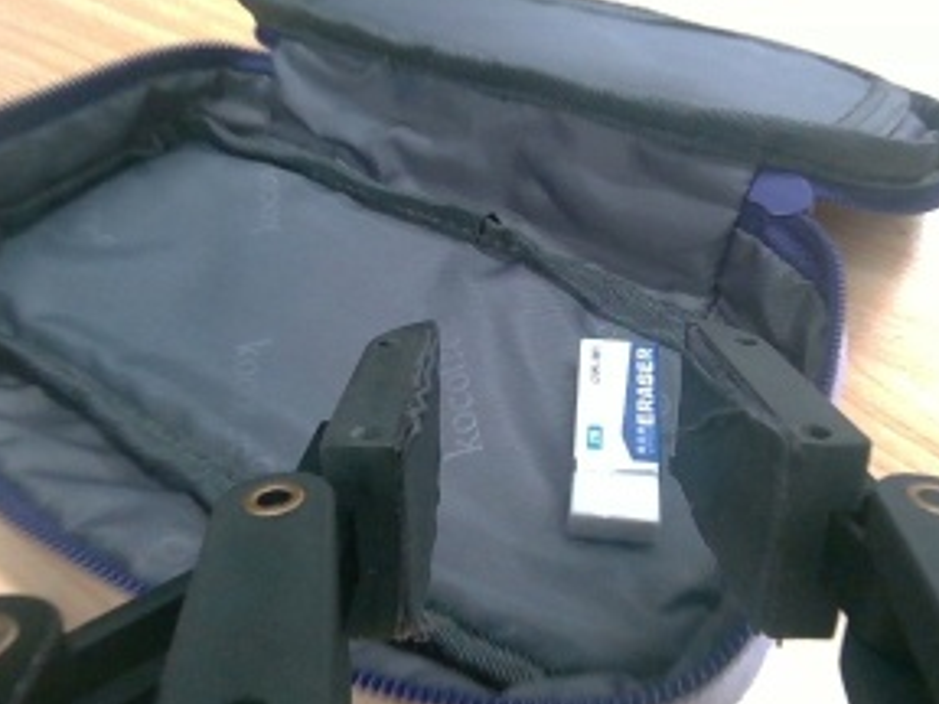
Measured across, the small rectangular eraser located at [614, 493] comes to 1.7 cm.
